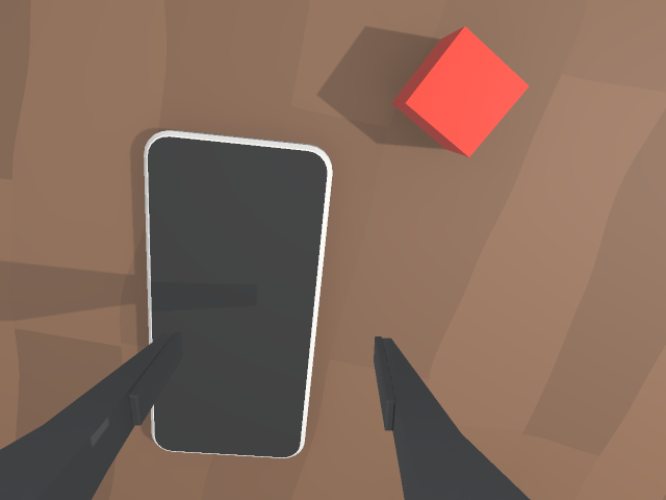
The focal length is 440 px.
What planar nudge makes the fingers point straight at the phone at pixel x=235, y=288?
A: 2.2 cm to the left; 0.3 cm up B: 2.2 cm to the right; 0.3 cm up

A

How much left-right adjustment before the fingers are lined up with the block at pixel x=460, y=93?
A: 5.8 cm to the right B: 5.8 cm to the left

A

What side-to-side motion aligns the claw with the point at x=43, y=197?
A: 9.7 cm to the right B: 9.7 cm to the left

B

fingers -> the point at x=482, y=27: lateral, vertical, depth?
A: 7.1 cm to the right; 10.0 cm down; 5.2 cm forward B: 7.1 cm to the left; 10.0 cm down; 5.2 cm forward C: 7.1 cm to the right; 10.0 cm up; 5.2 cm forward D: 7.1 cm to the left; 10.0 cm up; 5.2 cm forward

C

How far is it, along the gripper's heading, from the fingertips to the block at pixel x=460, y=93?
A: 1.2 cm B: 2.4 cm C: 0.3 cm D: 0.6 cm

B

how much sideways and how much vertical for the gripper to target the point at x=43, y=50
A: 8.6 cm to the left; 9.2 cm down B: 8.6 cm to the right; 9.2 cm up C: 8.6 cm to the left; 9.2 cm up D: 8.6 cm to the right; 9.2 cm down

C

